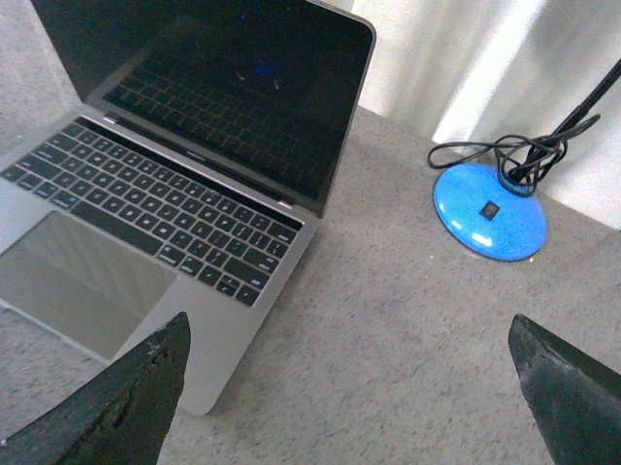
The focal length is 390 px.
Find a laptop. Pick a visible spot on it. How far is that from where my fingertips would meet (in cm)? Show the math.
Where the fingertips would meet: at (341, 323), depth ≈ 10.0 cm
Laptop: at (173, 196), depth ≈ 37.8 cm
Ahead = object depth - fingertip depth = 37.8 - 10.0 = 27.8 cm
Right of the fingertips ≈ -14.3 cm
Down from the fingertips ≈ -6.3 cm
Straight-line distance = √(ahead² + right² + down²) = √(27.8² + (-14.3)² + (-6.3)²) = 31.9 cm
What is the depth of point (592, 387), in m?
0.074
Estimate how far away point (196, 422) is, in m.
0.281
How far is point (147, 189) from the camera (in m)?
0.378
